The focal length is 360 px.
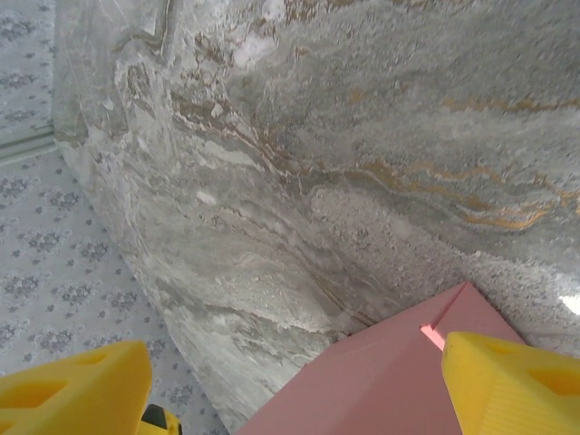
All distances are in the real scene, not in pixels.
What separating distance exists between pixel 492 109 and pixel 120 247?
0.666 m

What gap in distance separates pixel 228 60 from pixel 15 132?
0.619 metres

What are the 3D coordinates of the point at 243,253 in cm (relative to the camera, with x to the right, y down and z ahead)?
(-4.5, 3.3, 33.2)

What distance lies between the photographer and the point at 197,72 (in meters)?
0.258

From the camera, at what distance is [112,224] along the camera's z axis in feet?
2.039

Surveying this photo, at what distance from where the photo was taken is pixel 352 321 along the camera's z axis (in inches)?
10.26

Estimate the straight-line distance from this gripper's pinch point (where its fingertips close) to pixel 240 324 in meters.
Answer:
0.341

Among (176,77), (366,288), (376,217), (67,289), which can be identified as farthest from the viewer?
(67,289)

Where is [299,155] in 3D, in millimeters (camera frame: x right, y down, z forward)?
(5, -39, 223)

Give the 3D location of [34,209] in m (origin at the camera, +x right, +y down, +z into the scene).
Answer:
(-0.486, -0.015, 0.664)

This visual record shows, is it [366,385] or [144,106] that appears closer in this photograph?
[366,385]

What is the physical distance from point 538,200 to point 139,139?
1.202 feet

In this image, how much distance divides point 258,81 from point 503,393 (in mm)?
201

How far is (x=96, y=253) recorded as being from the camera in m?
0.702

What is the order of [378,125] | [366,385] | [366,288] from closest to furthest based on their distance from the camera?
[366,385], [378,125], [366,288]

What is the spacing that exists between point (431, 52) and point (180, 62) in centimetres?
19.3

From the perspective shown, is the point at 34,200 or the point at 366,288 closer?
the point at 366,288

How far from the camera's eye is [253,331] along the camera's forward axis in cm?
39.9

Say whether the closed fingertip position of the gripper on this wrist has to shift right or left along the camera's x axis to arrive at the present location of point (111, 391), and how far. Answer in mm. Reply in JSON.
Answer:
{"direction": "left", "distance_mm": 40}

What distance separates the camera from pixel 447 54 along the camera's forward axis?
0.139m

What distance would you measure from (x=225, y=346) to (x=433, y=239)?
390mm

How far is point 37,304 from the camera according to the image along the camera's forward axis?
633 millimetres

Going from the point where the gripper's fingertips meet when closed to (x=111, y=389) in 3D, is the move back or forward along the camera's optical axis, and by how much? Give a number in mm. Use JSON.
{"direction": "back", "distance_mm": 17}

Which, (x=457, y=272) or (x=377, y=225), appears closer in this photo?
(x=457, y=272)

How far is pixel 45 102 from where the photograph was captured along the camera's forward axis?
1.950ft

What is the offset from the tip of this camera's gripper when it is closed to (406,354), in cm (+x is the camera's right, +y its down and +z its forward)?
(4.6, 2.1, 5.2)

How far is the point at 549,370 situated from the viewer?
71 mm
